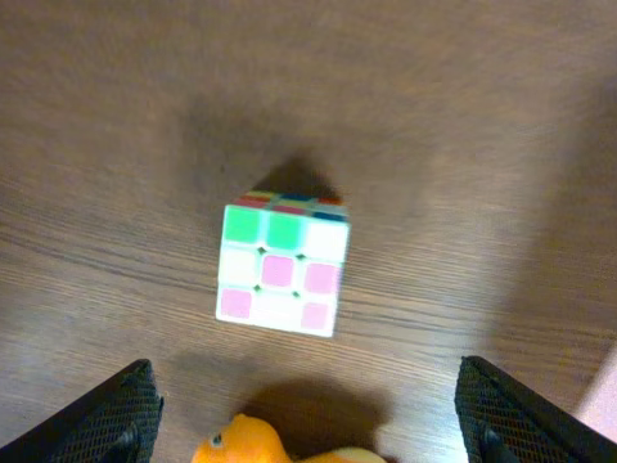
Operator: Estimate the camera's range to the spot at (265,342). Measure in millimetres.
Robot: 264 mm
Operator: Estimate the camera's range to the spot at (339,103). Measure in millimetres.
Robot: 228 mm
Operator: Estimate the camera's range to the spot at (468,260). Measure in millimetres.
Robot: 242 mm
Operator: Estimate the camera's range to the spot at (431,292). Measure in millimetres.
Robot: 248 mm
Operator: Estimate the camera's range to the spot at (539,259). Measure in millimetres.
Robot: 238 mm
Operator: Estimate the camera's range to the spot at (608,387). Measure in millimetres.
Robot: 252 mm
